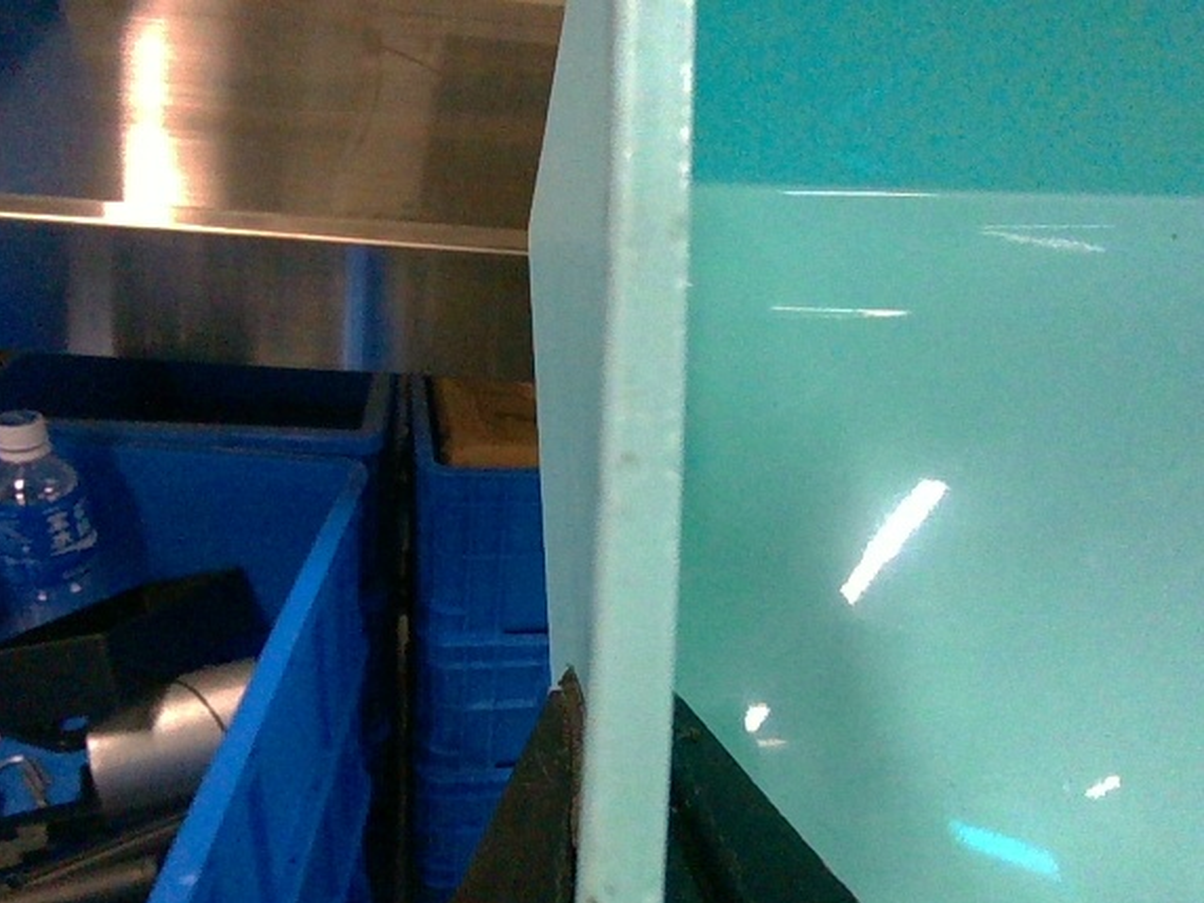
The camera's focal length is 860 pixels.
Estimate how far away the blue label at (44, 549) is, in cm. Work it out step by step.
Real span ≈ 5.6 cm
Edge pixels: (38, 505), (50, 584)
Span in pixels = √((50 - 38)² + (584 - 505)²) = 80 px
Depth = focal length × real span / span in pixels = 860 × 5.6 / 80 = 60.2 cm
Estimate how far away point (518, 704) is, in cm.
75.4
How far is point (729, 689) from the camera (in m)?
0.155
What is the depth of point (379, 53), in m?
0.669
